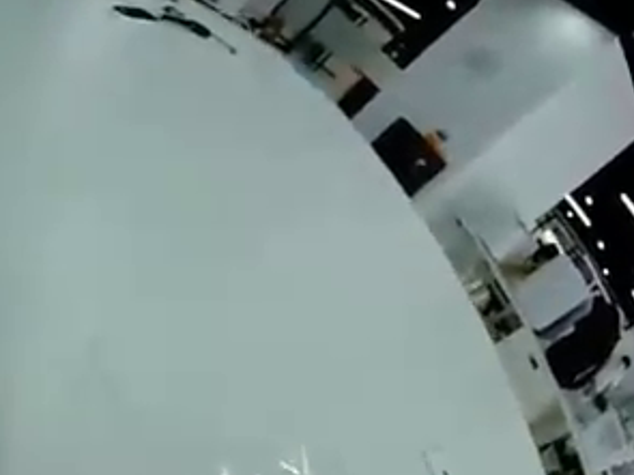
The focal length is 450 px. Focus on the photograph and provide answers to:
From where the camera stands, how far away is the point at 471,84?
303.6 centimetres

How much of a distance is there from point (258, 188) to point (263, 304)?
19.6 centimetres

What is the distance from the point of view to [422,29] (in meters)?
3.50

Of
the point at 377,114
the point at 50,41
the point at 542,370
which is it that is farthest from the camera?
the point at 377,114

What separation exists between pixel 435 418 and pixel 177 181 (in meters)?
0.37

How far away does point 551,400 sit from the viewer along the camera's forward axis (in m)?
2.14

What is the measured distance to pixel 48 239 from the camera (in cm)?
23.3

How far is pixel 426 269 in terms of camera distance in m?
0.91

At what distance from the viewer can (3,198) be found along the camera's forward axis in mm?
228

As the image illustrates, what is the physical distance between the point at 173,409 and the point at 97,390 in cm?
4.4

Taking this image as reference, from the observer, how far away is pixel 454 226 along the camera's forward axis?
3.24m

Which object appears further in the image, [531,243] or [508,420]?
[531,243]

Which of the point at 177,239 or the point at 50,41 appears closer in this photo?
the point at 177,239

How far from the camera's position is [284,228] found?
488 millimetres

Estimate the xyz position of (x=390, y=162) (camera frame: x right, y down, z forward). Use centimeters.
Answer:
(49.5, -51.0, 297.6)

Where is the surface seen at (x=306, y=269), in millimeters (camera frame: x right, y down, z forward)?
(-11, 32, 458)

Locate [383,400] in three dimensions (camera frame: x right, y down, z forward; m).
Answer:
(0.067, 0.147, 0.406)

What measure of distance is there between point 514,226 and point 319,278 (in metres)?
2.59

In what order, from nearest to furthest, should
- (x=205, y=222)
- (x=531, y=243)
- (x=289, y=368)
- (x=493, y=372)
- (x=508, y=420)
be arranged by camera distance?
(x=289, y=368) < (x=205, y=222) < (x=508, y=420) < (x=493, y=372) < (x=531, y=243)

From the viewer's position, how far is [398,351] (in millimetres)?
512

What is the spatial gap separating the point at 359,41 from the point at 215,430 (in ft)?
20.47

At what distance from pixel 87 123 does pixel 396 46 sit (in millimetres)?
3723

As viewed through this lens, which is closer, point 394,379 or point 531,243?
point 394,379
